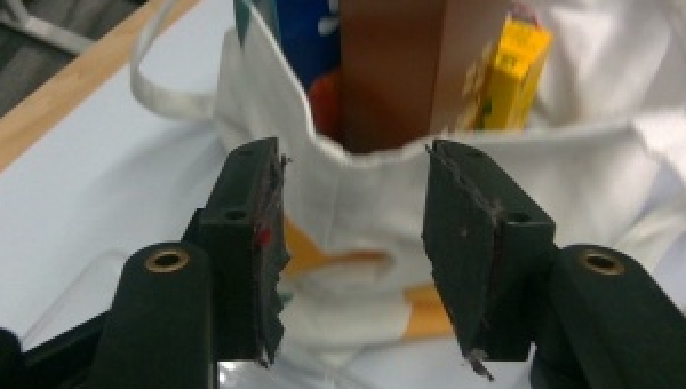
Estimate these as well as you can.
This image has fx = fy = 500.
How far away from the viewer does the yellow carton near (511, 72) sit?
About 0.245 m from the camera.
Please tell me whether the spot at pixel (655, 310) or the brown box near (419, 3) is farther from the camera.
The brown box near (419, 3), I'd say.
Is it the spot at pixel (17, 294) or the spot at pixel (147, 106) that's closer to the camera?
The spot at pixel (17, 294).
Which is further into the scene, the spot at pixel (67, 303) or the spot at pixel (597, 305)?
The spot at pixel (67, 303).
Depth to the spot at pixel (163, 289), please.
I'd estimate 0.065 m.
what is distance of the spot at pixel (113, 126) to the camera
Around 0.378 m.
